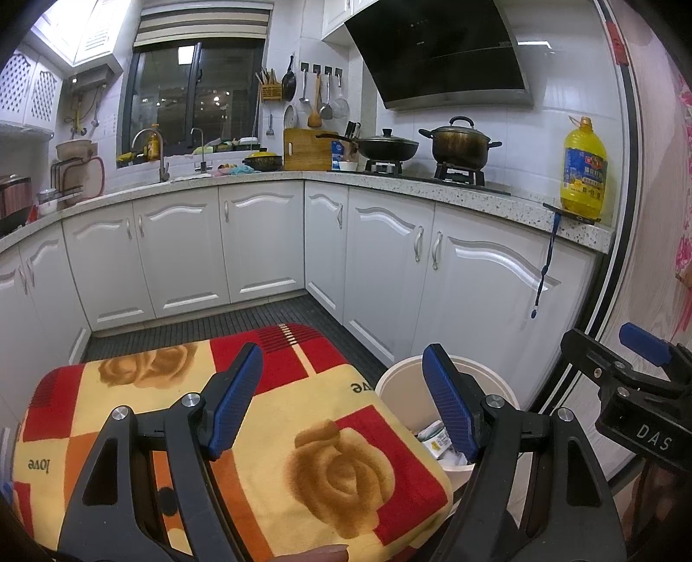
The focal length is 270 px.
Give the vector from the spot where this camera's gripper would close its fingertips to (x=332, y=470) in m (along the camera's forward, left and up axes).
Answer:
(0.094, 0.009, -0.159)

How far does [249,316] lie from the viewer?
1435 mm

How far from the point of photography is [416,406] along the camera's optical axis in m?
0.532

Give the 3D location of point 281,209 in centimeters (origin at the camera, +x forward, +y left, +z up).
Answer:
(139.2, 32.9, 39.5)

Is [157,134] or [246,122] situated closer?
[157,134]

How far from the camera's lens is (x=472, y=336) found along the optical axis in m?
0.639

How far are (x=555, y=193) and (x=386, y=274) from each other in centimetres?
77.5

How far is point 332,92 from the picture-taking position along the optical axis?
149.3 cm

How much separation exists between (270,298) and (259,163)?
2.792 ft

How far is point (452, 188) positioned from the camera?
585 mm

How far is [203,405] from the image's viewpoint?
7.2 cm

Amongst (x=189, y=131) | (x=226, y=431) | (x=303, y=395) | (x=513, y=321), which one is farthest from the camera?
(x=189, y=131)

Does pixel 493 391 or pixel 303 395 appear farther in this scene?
pixel 493 391

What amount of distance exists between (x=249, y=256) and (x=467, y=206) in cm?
116.4

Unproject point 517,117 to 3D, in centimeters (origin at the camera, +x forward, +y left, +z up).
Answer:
(79.0, -75.1, 70.4)

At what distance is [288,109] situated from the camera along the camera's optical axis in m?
1.515

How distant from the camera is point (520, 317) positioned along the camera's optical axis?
0.506 meters

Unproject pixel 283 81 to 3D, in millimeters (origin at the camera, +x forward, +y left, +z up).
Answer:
(1437, 408, 1400)

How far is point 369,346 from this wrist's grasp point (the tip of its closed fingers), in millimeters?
1012

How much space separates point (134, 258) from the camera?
1.054 metres

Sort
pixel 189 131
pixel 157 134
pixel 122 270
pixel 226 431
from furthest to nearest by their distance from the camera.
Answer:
1. pixel 189 131
2. pixel 157 134
3. pixel 122 270
4. pixel 226 431

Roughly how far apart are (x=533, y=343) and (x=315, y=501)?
1.799 feet

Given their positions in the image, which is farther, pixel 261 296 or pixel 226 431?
pixel 261 296

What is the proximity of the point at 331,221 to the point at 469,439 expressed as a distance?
1.185 metres

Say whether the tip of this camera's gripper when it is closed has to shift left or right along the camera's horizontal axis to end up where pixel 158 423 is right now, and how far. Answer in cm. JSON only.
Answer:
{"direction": "left", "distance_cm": 6.0}

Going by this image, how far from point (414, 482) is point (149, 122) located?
226.7 cm

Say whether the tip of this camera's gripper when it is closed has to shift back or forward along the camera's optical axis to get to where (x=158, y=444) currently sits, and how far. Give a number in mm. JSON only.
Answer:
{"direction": "back", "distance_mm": 72}
